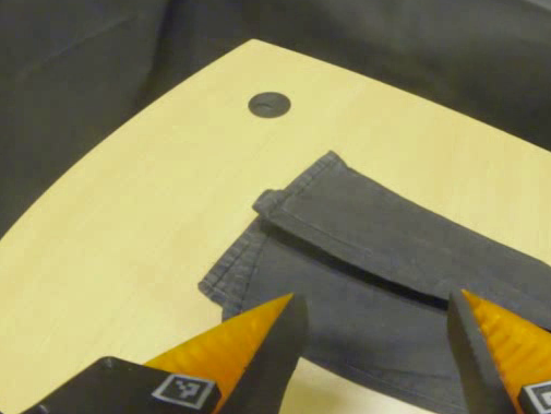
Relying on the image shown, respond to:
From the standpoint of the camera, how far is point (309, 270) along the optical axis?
0.346 m

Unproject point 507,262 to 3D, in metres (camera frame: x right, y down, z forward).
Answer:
(0.255, 0.082, 0.328)

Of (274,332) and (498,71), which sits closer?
(274,332)

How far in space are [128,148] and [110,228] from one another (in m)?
0.138

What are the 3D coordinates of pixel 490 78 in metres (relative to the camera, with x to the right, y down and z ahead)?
(0.352, -0.244, 0.463)

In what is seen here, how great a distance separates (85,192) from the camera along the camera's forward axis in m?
0.409

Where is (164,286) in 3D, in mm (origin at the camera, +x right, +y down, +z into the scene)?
(-118, 93, 341)

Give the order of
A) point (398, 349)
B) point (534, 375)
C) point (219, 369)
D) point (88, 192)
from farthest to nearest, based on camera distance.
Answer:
point (88, 192) > point (398, 349) > point (219, 369) > point (534, 375)

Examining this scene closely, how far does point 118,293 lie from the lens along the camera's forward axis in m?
0.334

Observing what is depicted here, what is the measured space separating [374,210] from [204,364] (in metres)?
0.318

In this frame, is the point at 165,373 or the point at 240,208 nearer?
the point at 165,373

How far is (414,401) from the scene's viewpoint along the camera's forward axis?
10.10 inches

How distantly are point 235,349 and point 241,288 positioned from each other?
237 millimetres

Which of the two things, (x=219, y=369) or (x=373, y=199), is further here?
(x=373, y=199)

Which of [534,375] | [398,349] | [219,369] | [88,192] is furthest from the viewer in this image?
[88,192]

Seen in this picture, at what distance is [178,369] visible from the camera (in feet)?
0.298

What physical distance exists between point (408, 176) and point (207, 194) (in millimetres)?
248

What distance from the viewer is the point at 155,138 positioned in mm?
460

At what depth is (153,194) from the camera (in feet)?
1.331

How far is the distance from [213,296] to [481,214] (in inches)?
12.92

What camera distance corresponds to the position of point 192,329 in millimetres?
316

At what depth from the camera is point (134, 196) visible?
0.405m

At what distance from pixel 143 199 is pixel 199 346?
329 mm
